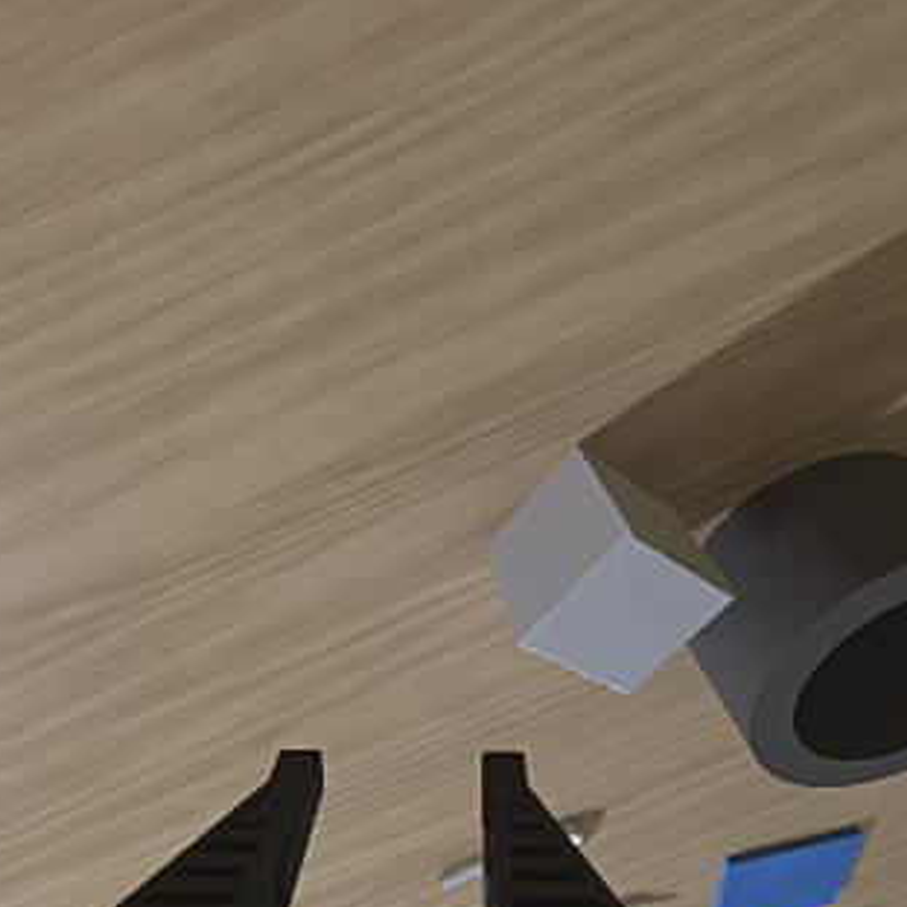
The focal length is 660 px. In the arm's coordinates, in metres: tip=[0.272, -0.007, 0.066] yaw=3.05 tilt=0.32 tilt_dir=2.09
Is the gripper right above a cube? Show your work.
Cube: pixel (602, 575)
Where the gripper would land: (369, 441)
Offset right in the image ≈ 0.053 m
Offset up in the image ≈ -0.019 m
Image right, in the arm's axes = (cos(yaw), sin(yaw)) = (cos(3.05), sin(3.05)) = (-0.996, 0.091)
Image up, in the arm's axes = (-sin(yaw), cos(yaw)) = (-0.091, -0.996)
Move = offset right × image right + offset up × image up = 0.053 × (-0.996, 0.091) + (-0.019) × (-0.091, -0.996) = (-0.051, 0.024) m
New position = tip + move = (0.272, -0.007) + (-0.051, 0.024) = (0.221, 0.017) m
Length of the move = √((-0.051)² + 0.024²) = 0.056 m
Lined up (within 0.02 m)? 0.056 ≥ 0.02, so no
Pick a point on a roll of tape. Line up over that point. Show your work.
Roll of tape: pixel (896, 666)
Where the gripper would land: (369, 441)
Offset right in the image ≈ 0.182 m
Offset up in the image ≈ -0.098 m
Image right, in the arm's axes = (cos(yaw), sin(yaw)) = (cos(3.05), sin(3.05)) = (-0.996, 0.091)
Image up, in the arm's axes = (-sin(yaw), cos(yaw)) = (-0.091, -0.996)
Move = offset right × image right + offset up × image up = 0.182 × (-0.996, 0.091) + (-0.098) × (-0.091, -0.996) = (-0.172, 0.114) m
New position = tip + move = (0.272, -0.007) + (-0.172, 0.114) = (0.100, 0.107) m
Length of the move = √((-0.172)² + 0.114²) = 0.206 m
Lined up before the move (within 0.02 m)? 0.206 ≥ 0.02, so no
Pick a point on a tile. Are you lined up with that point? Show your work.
Tile: pixel (783, 879)
Where the gripper would land: (369, 441)
Offset right in the image ≈ 0.198 m
Offset up in the image ≈ -0.284 m
Image right, in the arm's axes = (cos(yaw), sin(yaw)) = (cos(3.05), sin(3.05)) = (-0.996, 0.091)
Image up, in the arm's axes = (-sin(yaw), cos(yaw)) = (-0.091, -0.996)
Move = offset right × image right + offset up × image up = 0.198 × (-0.996, 0.091) + (-0.284) × (-0.091, -0.996) = (-0.171, 0.301) m
New position = tip + move = (0.272, -0.007) + (-0.171, 0.301) = (0.101, 0.294) m
Length of the move = √((-0.171)² + 0.301²) = 0.346 m
Lined up (within 0.02 m)? 0.346 ≥ 0.02, so no
